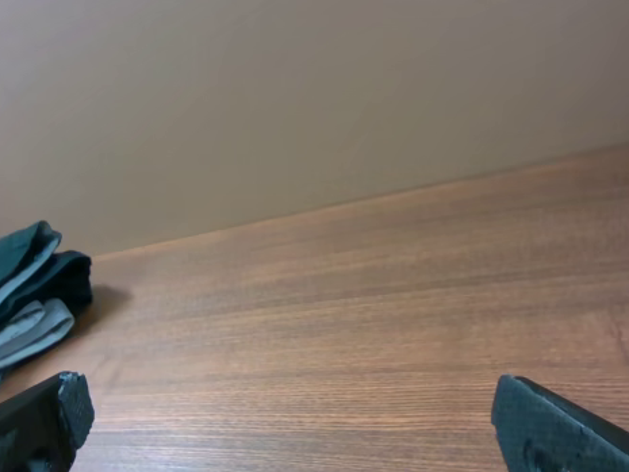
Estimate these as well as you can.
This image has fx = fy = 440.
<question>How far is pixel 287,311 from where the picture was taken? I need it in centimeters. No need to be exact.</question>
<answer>The camera is 45 centimeters from pixel 287,311.</answer>
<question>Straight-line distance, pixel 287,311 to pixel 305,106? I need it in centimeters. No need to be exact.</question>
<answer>Looks like 28 centimeters.</answer>
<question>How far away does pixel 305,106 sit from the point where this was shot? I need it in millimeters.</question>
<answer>That's 573 millimeters.</answer>
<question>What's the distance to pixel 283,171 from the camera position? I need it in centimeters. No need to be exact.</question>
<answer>About 63 centimeters from the camera.</answer>
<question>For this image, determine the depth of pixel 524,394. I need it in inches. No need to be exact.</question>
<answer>Depth: 4 inches.</answer>
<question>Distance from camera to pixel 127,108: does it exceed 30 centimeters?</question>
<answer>Yes</answer>
